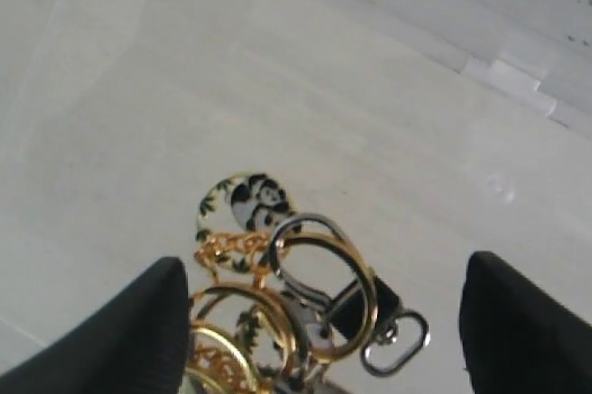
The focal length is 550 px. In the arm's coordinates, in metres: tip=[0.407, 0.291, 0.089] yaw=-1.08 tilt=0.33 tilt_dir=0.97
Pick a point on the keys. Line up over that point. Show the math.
Keys: pixel (278, 277)
Spot straight below the gripper: (332, 282)
Gap right in the image ≈ -0.012 m
Gap up in the image ≈ 0.001 m
Image right, in the arm's axes = (cos(yaw), sin(yaw)) = (cos(-1.08), sin(-1.08)) = (0.471, -0.882)
Image up, in the arm's axes = (-sin(yaw), cos(yaw)) = (0.882, 0.471)
Move = gap right · image right + gap up · image up = -0.012 · (0.471, -0.882) + 0.001 · (0.882, 0.471) = (-0.005, 0.011) m
Goal = tip + move = (0.407, 0.291) + (-0.005, 0.011) = (0.402, 0.302) m
Distance to move = √((-0.005)² + 0.011²) = 0.012 m
Lined up before moving (within 0.02 m)? 0.012 < 0.02, so yes
